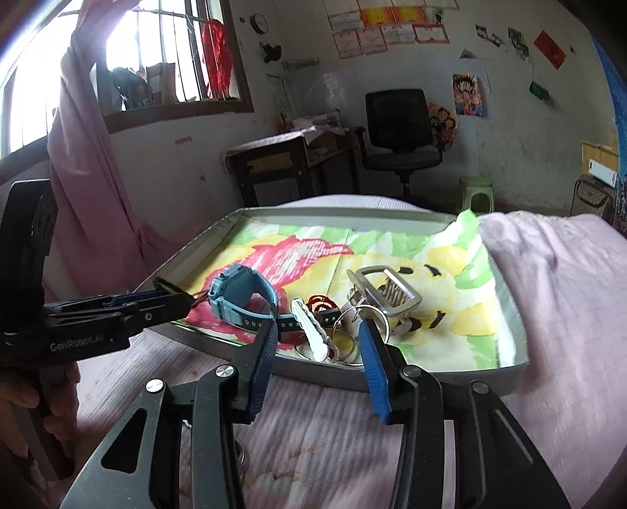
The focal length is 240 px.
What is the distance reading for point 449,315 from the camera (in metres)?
0.183

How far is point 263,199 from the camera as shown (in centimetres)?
120.6

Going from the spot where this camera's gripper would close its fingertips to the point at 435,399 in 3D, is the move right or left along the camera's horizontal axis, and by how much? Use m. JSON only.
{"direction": "right", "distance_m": 0.036}

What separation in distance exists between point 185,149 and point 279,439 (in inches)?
39.59

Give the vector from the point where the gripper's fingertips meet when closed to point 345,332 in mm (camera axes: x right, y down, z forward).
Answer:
(22, 17, 54)

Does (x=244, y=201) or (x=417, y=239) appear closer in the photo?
(x=417, y=239)

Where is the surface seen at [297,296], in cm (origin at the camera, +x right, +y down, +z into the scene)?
(-1.7, 3.1, 23.1)

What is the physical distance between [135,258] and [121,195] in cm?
18.2

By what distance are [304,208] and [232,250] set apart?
127mm

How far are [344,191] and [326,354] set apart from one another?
2.018 meters

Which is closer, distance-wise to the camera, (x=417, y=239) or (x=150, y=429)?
(x=150, y=429)

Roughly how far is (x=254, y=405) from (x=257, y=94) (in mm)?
1608

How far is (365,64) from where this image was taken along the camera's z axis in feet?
4.641

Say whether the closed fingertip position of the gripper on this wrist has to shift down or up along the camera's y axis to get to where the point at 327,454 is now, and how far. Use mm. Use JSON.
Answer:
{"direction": "down", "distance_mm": 72}

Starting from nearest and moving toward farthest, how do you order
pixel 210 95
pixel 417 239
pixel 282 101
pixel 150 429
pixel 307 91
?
pixel 150 429 → pixel 417 239 → pixel 210 95 → pixel 282 101 → pixel 307 91

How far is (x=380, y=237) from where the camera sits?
1.036ft

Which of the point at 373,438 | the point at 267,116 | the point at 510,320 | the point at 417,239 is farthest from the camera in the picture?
the point at 267,116

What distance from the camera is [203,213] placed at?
0.904m

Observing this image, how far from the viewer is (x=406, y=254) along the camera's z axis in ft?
0.906

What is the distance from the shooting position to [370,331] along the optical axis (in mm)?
102

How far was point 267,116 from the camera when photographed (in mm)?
1299

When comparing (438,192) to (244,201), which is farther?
(438,192)

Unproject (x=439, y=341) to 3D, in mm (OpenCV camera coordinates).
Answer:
(96, 60, 162)

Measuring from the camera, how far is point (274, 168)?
0.977 m

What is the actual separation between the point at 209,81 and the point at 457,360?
1436mm

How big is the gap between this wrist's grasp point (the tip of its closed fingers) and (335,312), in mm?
56

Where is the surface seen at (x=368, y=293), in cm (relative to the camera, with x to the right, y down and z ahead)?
(3.8, 2.2, 17.1)
